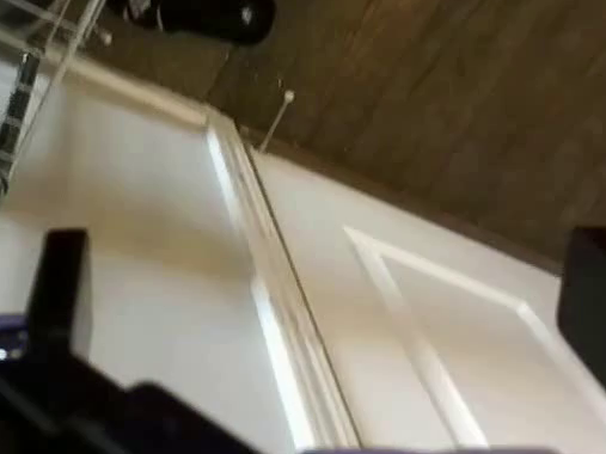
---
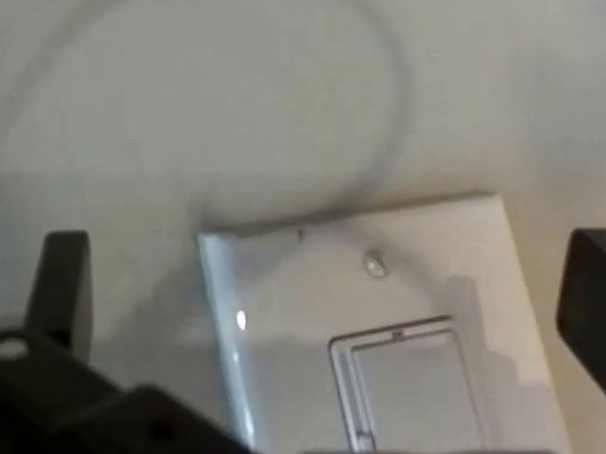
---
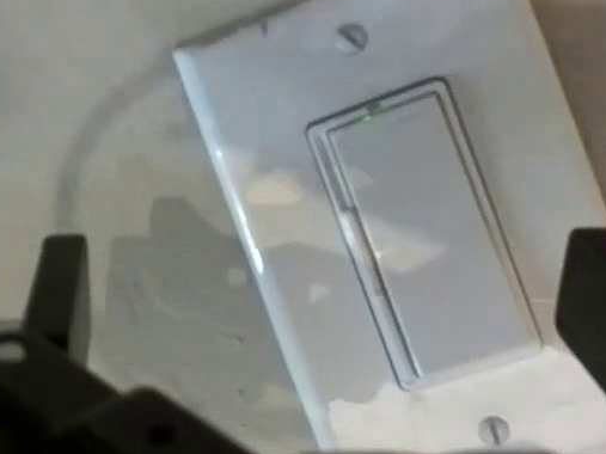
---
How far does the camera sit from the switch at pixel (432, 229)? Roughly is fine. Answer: Close to 20 centimetres.
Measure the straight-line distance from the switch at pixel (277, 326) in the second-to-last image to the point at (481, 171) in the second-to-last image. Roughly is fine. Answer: My estimate is 7 centimetres.
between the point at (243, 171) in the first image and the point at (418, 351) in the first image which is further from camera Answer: The point at (243, 171) in the first image is farther.
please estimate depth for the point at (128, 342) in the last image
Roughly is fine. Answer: It's about 22 centimetres away.
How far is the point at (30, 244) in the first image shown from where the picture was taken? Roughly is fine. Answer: I'd estimate 71 centimetres.
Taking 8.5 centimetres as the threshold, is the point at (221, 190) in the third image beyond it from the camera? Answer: yes
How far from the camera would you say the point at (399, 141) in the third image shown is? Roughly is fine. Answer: 20 centimetres, roughly.
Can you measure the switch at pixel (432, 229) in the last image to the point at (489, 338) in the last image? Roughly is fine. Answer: 3 centimetres or so.
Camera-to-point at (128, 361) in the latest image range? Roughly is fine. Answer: It's roughly 22 centimetres from the lens.
